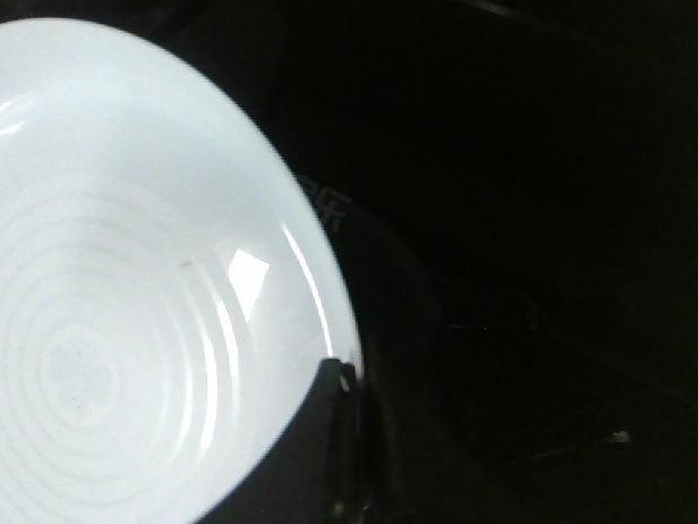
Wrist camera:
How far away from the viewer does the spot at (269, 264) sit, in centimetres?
13.4 cm

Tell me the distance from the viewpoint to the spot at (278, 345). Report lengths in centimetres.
13.4 cm

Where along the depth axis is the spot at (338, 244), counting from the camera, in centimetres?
20.6 cm

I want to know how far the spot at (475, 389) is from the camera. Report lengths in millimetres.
194 mm

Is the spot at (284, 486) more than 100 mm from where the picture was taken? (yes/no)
no

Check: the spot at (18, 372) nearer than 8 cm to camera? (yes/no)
no

